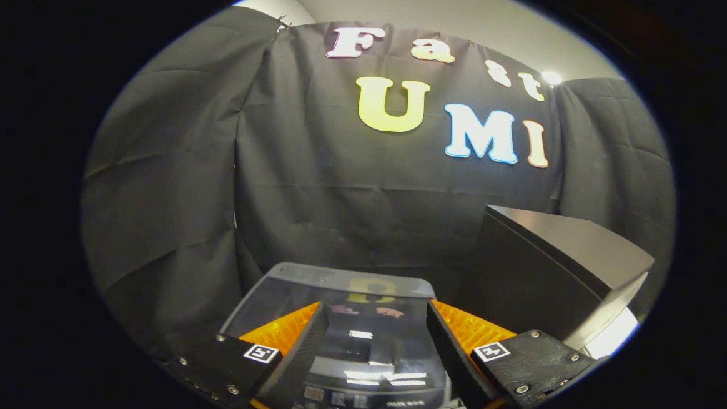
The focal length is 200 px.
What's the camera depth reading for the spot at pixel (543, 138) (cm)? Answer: Around 73.8 cm.
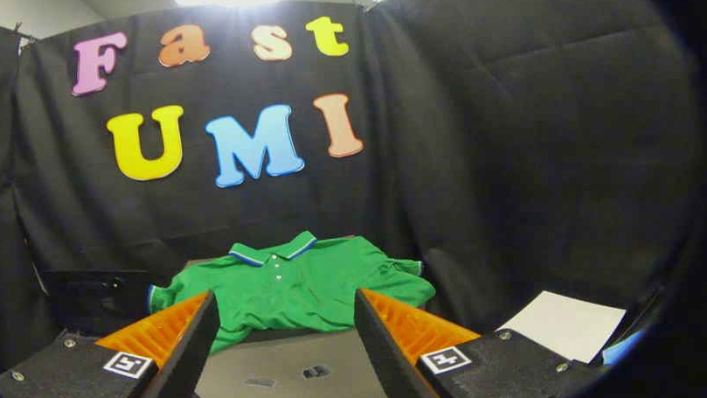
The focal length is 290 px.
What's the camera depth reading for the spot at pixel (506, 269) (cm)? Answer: Around 94.0 cm.
